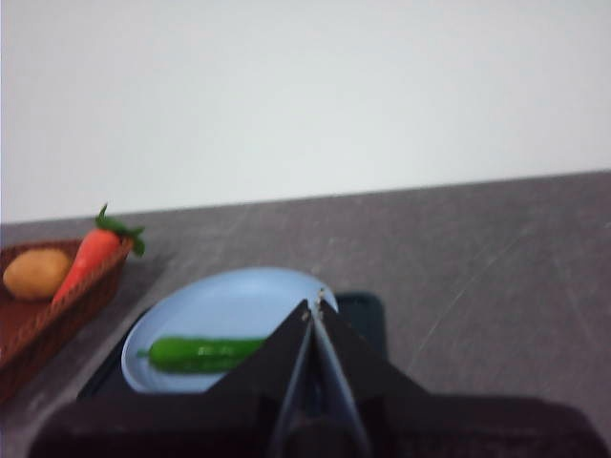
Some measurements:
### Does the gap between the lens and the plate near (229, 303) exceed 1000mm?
no

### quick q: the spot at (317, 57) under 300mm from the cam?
no

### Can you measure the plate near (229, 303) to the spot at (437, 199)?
391mm or so.

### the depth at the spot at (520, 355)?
364mm, roughly.

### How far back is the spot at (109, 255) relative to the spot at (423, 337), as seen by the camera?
Just about 112mm.

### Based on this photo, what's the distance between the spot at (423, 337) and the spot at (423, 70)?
Best guess: 458mm.

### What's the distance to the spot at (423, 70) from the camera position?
685mm.

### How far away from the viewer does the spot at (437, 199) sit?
The spot at (437, 199) sits about 699mm away.

